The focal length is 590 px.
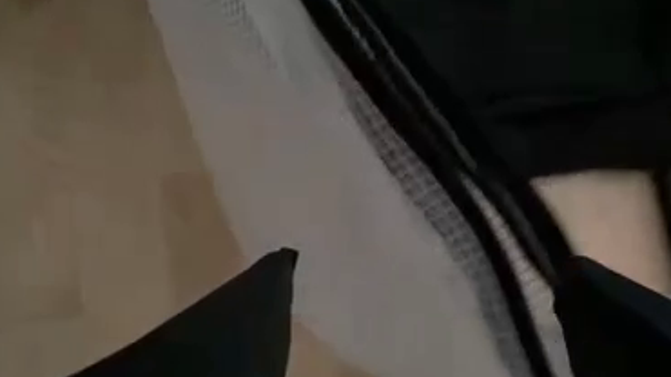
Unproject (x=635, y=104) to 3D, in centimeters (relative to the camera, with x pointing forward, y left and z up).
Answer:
(44.0, -23.3, 6.5)

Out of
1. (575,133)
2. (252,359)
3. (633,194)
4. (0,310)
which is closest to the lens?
(252,359)

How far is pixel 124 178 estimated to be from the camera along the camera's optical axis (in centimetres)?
30.9

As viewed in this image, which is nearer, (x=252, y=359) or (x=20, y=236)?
(x=252, y=359)

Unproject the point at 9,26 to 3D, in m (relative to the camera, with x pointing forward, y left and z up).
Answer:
(0.294, 0.159, 0.080)

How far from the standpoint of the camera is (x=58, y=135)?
0.974ft

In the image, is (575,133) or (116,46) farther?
(575,133)

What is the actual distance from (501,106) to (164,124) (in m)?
0.23

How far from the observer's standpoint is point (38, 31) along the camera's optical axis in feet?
0.99

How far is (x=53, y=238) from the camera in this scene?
0.29 metres

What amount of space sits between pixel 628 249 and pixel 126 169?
1.429 ft

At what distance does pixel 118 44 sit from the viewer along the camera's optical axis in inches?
12.61

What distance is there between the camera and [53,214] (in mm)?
289

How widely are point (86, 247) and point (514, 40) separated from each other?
30.8 centimetres

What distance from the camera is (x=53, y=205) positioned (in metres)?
0.29

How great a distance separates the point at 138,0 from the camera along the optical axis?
330 millimetres

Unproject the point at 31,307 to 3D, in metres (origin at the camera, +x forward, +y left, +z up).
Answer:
(0.277, 0.138, -0.054)

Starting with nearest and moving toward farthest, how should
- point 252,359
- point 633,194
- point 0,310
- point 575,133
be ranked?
point 252,359
point 0,310
point 575,133
point 633,194

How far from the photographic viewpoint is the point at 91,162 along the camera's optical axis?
11.91 inches

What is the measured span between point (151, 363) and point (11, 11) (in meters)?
0.29

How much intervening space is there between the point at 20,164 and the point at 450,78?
25.7 centimetres

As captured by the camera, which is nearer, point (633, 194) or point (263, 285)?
point (263, 285)

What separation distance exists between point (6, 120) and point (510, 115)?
310mm
